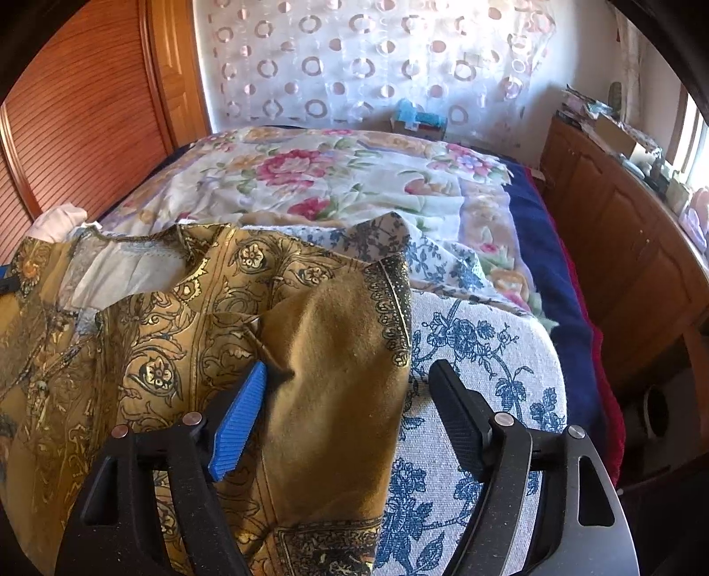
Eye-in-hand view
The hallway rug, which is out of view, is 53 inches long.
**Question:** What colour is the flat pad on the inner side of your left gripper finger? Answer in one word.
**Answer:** Blue

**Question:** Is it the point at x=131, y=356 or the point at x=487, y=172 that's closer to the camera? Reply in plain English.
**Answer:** The point at x=131, y=356 is the nearer one.

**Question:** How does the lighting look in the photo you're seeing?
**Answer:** The room is lit by daylight, with the window area at the right edge looking very bright.

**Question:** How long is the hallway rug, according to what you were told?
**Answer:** 53 inches long

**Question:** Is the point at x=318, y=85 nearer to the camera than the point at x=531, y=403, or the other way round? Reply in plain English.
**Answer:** I'd say the point at x=531, y=403.

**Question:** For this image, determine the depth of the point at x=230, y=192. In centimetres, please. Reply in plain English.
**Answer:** It's 72.2 cm away.

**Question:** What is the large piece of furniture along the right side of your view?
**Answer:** It is a wooden cabinet with various items piled on top.

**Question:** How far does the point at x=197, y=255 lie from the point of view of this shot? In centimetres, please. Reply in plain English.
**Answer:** Around 16.2 cm.

